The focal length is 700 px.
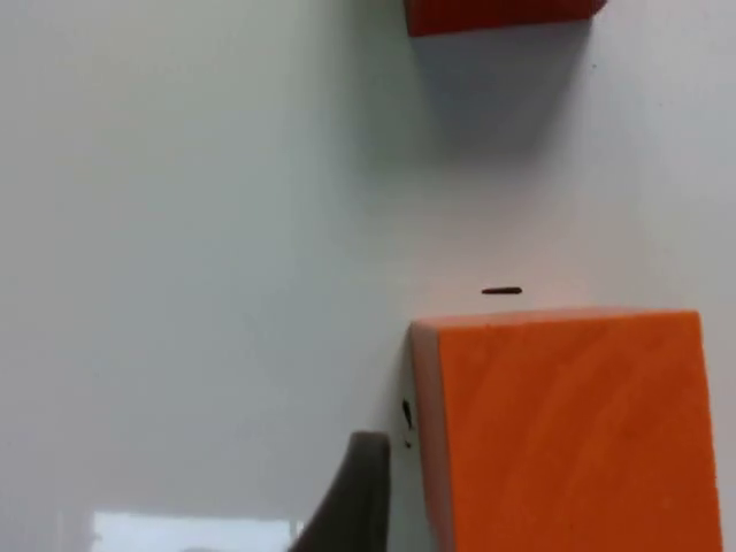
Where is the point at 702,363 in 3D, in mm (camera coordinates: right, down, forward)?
(59, 12, 125)

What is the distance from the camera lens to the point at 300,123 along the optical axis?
0.177 m

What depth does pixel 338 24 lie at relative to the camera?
0.584 feet

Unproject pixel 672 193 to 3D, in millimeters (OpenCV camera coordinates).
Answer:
(78, -26, 182)

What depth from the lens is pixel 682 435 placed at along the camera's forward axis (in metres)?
0.123

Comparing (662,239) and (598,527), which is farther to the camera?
(662,239)

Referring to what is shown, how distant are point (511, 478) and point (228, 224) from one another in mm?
94

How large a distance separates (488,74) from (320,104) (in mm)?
44

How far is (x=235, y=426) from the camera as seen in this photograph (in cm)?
17.4

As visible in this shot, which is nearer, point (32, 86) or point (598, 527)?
point (598, 527)

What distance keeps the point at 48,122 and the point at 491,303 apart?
119 mm

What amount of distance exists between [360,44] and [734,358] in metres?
0.125

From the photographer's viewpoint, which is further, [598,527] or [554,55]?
[554,55]

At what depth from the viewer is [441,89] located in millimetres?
179

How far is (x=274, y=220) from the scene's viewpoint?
176 millimetres

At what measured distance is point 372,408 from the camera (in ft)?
0.577

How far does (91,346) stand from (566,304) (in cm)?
11.9

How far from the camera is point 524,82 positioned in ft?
0.591

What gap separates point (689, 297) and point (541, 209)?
4.4 centimetres

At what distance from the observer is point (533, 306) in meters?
0.179

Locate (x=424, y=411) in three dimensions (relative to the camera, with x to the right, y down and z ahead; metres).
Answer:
(0.013, 0.025, 0.155)
